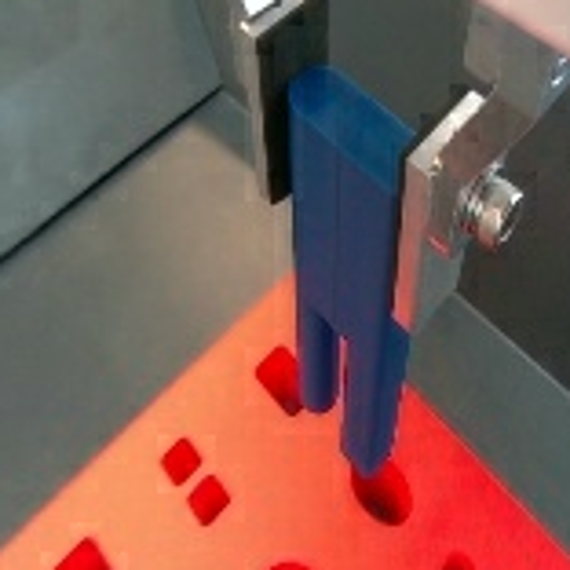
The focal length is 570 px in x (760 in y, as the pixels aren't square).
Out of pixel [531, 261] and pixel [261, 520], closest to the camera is pixel [261, 520].
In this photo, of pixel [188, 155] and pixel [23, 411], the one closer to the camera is pixel [23, 411].
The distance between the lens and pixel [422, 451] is 31.0 cm.
